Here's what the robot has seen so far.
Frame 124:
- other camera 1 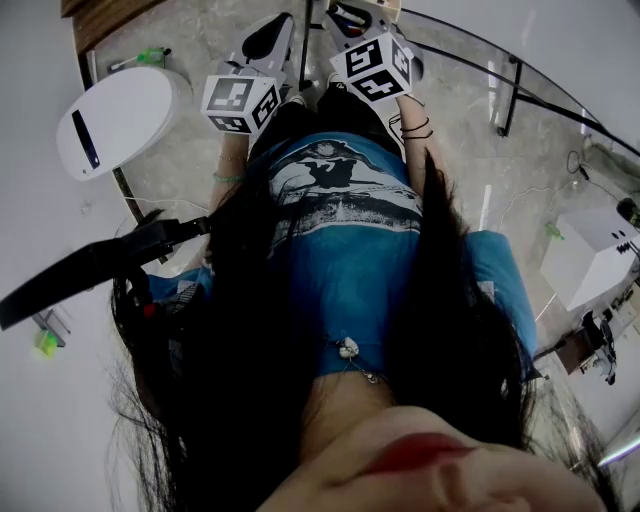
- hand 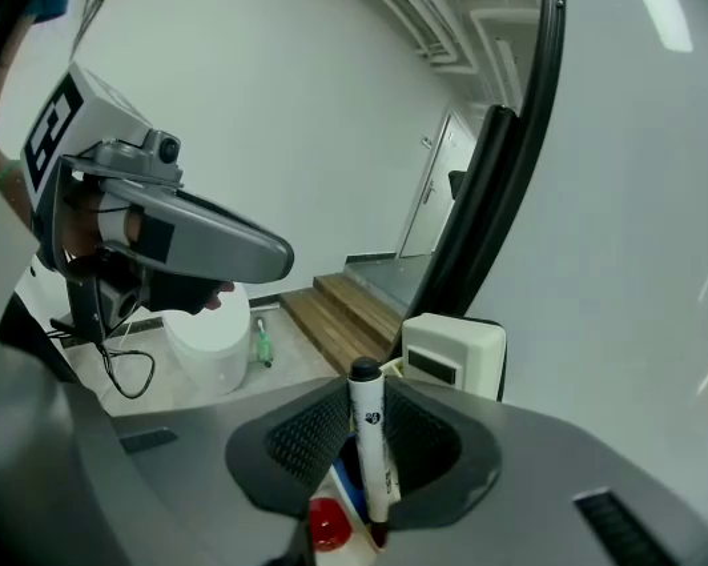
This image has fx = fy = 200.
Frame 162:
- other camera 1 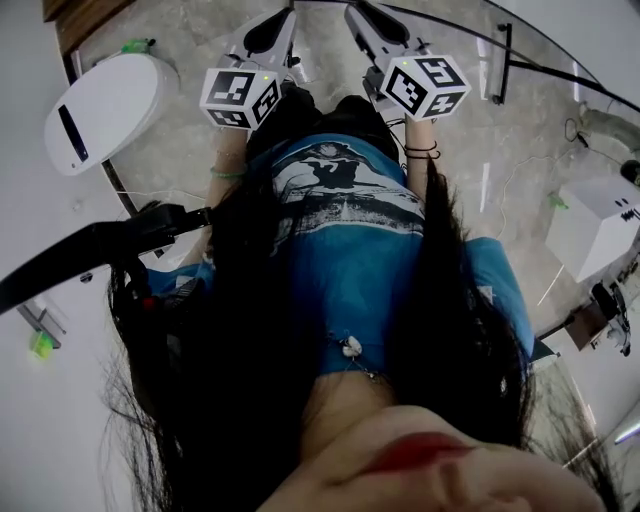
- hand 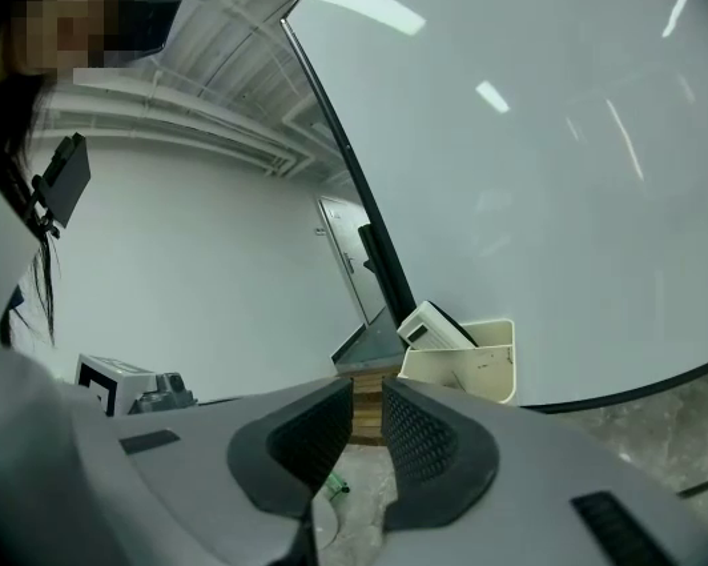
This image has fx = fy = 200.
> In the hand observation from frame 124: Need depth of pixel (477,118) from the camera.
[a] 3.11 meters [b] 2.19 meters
b
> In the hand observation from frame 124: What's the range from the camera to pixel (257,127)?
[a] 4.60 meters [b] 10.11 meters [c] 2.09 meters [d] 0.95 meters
d
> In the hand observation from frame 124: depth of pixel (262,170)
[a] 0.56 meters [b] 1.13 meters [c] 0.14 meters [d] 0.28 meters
b
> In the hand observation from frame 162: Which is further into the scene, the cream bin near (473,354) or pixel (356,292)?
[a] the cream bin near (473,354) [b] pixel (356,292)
b
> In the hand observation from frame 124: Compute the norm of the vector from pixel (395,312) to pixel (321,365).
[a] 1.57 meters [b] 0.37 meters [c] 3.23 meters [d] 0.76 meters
d
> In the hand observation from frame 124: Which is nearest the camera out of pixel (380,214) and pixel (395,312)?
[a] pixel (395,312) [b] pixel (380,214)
a
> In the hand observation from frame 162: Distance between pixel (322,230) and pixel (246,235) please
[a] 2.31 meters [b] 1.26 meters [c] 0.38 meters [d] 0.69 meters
b
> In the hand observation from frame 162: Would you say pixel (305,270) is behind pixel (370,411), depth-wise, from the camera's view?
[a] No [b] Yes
b
